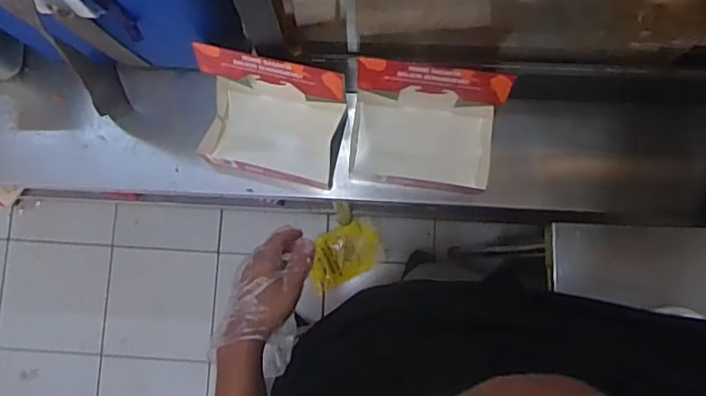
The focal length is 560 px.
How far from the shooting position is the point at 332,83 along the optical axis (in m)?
0.63

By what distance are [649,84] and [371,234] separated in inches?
34.29

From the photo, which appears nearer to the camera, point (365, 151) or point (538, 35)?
point (538, 35)

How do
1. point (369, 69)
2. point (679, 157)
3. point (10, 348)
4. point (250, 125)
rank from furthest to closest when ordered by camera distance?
point (10, 348), point (250, 125), point (679, 157), point (369, 69)

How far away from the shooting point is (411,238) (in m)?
1.51

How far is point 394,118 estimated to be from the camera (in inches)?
30.11

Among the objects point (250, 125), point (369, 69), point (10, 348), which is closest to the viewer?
point (369, 69)

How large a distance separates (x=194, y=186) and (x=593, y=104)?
21.89 inches

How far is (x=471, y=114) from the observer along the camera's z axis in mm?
745

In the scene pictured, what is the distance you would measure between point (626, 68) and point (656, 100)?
0.13 meters

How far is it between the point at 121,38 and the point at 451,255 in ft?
3.61

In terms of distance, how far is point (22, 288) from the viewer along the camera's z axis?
1.46 meters

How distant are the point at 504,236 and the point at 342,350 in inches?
38.82

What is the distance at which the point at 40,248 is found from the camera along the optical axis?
148.6 centimetres

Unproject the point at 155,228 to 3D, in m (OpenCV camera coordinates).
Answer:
(-0.523, 0.082, 1.490)

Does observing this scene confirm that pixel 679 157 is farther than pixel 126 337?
No

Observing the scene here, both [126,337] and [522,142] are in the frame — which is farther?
[126,337]

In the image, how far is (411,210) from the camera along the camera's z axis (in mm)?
1501

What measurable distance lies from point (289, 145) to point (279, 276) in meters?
0.48

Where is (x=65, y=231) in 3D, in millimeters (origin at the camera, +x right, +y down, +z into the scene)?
(-762, 90, 1491)

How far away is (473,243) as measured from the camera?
1523mm

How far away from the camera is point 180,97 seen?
77.3 centimetres

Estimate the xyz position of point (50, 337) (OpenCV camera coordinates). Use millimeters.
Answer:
(-768, 355, 1426)
